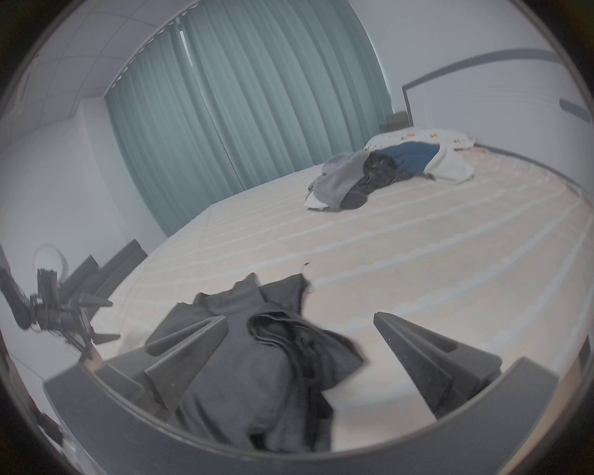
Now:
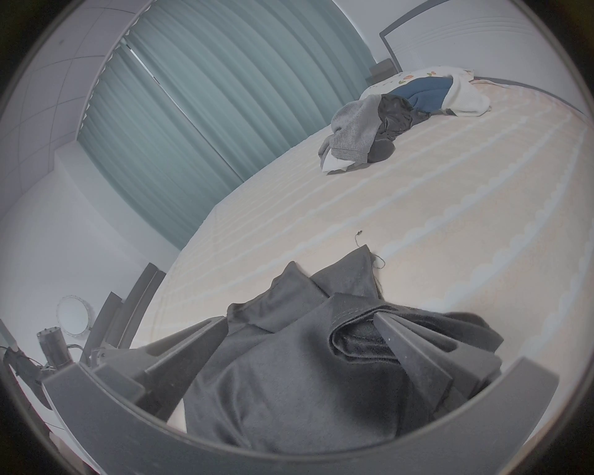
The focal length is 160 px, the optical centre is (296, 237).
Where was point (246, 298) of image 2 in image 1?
[212, 292]
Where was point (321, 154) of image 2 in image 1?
[309, 189]
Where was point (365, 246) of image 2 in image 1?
[300, 274]
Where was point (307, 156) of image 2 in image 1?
[301, 187]
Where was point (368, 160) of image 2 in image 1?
[341, 207]
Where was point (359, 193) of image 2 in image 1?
[321, 233]
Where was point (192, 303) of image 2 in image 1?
[167, 287]
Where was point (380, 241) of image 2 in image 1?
[317, 274]
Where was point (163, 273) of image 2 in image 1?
[145, 253]
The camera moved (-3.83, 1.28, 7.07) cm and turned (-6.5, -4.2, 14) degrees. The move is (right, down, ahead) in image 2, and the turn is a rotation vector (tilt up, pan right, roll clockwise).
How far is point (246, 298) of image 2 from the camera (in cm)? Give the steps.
Match in image 1: (212, 292)
Lens distortion: too large to triangulate
Depth by eye ~ 24.6 cm
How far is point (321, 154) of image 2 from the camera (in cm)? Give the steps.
Match in image 1: (309, 189)
Lens distortion: too large to triangulate
Depth by eye ~ 45.5 cm
